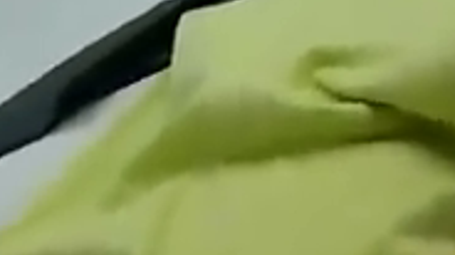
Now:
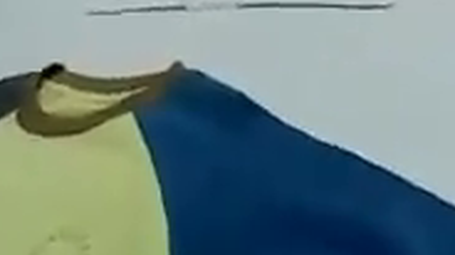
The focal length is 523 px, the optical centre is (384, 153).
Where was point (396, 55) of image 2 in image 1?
out of view
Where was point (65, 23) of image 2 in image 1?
out of view
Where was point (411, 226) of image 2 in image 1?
out of view
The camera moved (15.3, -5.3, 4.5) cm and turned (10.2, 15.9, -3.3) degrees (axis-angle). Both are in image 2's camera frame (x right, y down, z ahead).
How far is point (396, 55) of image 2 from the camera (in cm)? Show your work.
In image 1: out of view, so can't triangulate
Depth by eye ≈ 32.0 cm
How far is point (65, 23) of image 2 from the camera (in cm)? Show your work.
In image 1: out of view, so can't triangulate
Depth by eye ≈ 42.6 cm
